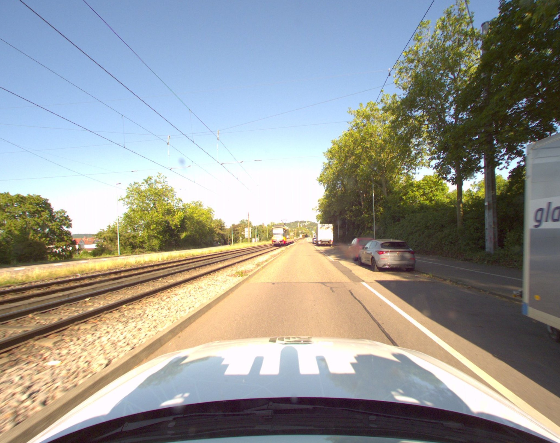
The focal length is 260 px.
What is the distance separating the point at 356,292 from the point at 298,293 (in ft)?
5.23

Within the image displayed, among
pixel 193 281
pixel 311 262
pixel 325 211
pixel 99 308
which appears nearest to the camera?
pixel 99 308

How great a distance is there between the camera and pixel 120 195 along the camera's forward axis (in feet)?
149

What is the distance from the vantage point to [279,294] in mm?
7127

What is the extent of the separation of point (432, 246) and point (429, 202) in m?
16.9

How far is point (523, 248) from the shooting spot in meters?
3.28

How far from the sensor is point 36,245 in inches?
1050

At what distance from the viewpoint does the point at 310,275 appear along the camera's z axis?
10.6 meters

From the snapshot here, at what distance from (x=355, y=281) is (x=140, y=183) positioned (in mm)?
48627

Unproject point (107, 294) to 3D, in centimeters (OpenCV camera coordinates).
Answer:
(-474, 199, 733)

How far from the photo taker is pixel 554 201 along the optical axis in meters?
2.89

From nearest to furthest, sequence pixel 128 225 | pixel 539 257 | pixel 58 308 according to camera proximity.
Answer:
pixel 539 257
pixel 58 308
pixel 128 225

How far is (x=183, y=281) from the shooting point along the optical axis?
8.82m

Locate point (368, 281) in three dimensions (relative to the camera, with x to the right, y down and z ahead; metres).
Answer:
(3.01, 2.02, 8.76)

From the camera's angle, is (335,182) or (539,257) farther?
(335,182)

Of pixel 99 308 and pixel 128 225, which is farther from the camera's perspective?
pixel 128 225

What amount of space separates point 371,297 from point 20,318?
7414 millimetres

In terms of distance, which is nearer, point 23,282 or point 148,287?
point 148,287

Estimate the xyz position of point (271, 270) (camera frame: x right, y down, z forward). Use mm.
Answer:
(-360, 2259, 12138)

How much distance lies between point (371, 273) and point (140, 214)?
144 feet

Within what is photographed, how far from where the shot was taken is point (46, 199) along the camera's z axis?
4128 centimetres

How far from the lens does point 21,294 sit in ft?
25.5

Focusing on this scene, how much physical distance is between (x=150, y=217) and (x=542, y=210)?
49.3 metres
